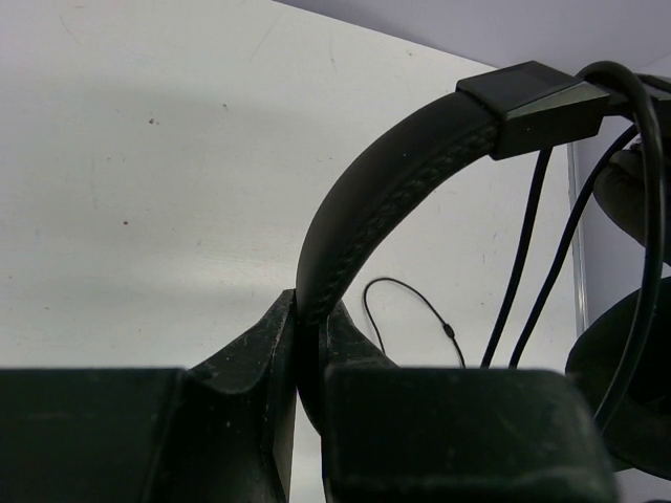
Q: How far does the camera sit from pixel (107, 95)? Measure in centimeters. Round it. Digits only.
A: 48
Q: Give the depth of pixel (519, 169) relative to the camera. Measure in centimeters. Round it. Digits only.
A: 68
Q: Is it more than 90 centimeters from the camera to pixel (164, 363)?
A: no
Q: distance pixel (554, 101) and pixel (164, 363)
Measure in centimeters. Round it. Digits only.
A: 47
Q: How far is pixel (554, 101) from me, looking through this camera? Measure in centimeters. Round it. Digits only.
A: 9
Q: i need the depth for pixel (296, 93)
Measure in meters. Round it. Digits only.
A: 0.56
